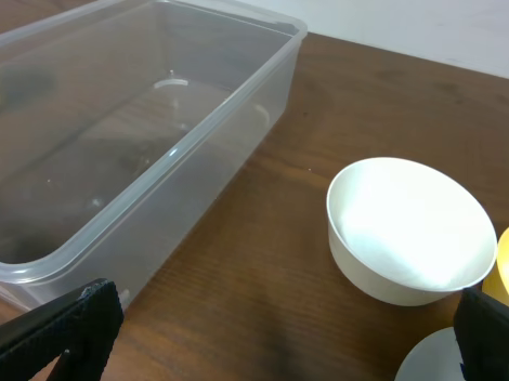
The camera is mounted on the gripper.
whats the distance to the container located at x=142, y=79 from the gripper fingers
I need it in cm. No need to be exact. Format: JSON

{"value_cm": 36}

